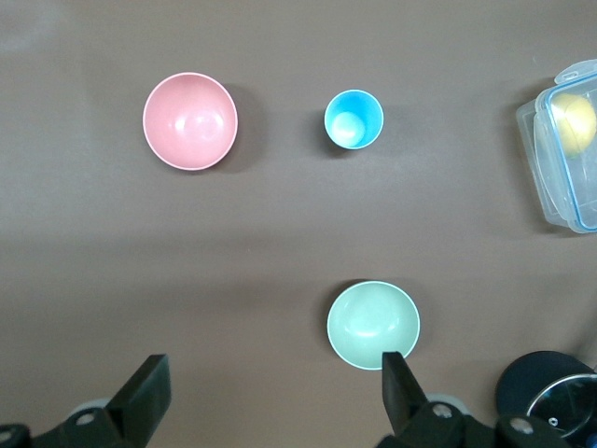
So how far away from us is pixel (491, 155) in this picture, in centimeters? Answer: 54.6 centimeters
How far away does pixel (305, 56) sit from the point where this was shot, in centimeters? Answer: 53.8 centimeters
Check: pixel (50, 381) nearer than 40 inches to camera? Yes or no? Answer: yes
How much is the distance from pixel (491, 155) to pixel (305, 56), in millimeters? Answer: 318 millimeters
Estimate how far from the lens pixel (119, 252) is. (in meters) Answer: 0.580 meters
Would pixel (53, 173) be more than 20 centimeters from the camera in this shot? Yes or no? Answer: yes
